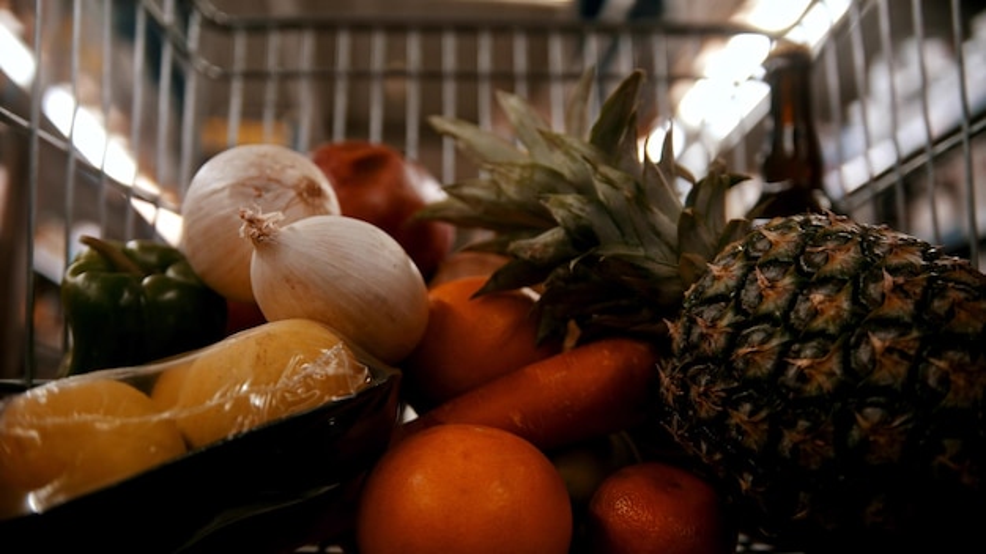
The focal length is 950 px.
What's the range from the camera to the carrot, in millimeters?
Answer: 436
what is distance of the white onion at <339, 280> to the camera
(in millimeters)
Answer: 402
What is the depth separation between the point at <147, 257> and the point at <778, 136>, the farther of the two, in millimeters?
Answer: 122
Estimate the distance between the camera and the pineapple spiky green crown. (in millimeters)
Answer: 453
